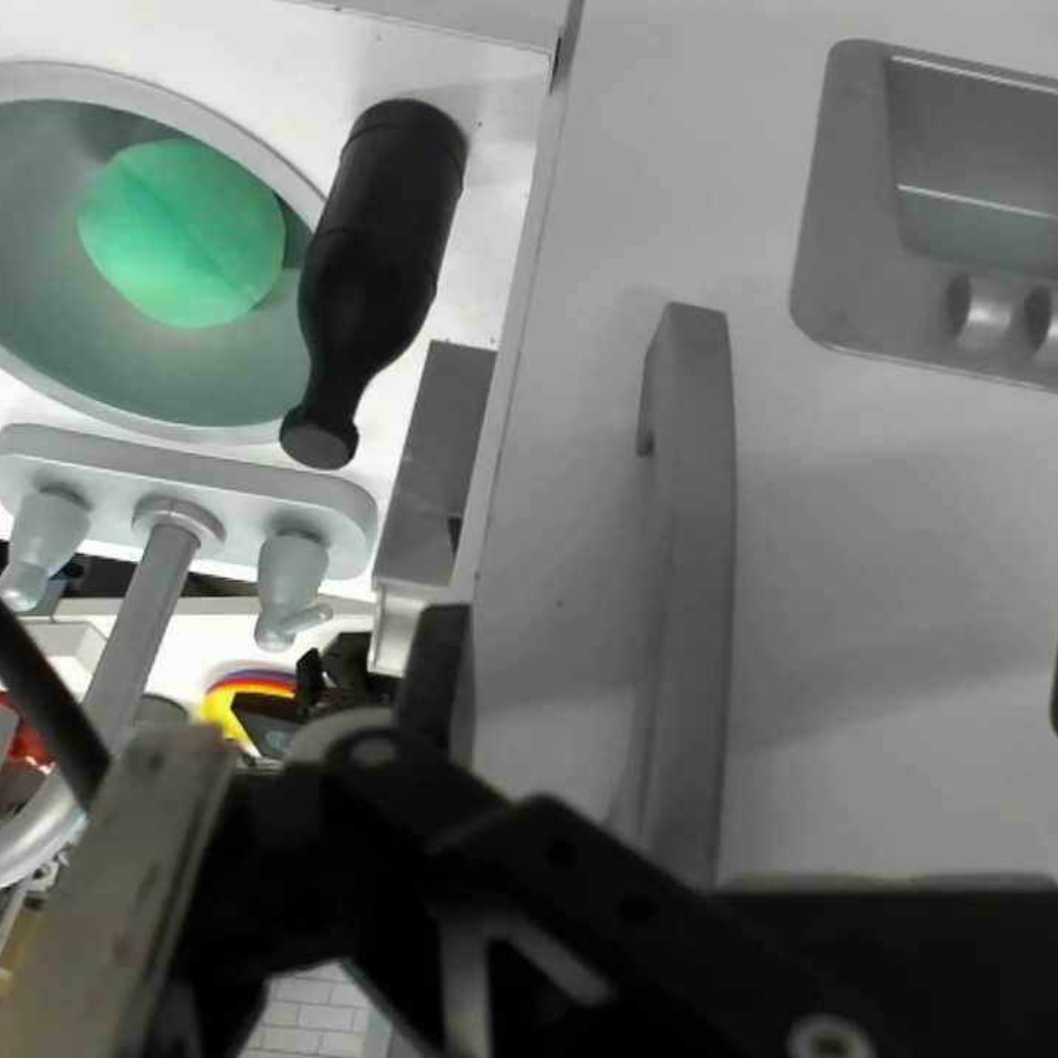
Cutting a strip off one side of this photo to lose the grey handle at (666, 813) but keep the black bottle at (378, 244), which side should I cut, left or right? right
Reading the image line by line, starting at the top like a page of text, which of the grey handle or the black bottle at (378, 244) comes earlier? the black bottle
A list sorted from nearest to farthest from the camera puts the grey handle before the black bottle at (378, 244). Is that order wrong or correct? correct
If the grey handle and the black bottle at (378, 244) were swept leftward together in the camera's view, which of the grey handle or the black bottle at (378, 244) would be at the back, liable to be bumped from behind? the grey handle
